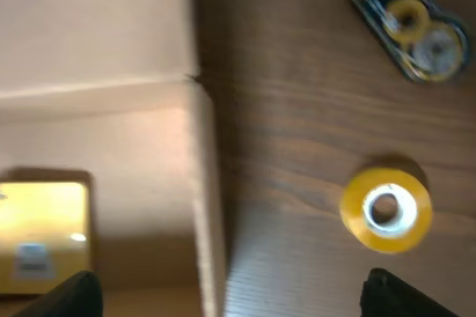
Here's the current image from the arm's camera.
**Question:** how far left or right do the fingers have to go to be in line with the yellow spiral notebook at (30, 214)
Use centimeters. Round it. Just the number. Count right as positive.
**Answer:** -14

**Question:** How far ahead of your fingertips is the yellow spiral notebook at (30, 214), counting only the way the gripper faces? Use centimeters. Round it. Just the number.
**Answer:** 15

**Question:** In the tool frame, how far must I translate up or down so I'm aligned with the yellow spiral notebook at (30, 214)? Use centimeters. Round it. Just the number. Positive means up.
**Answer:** -7

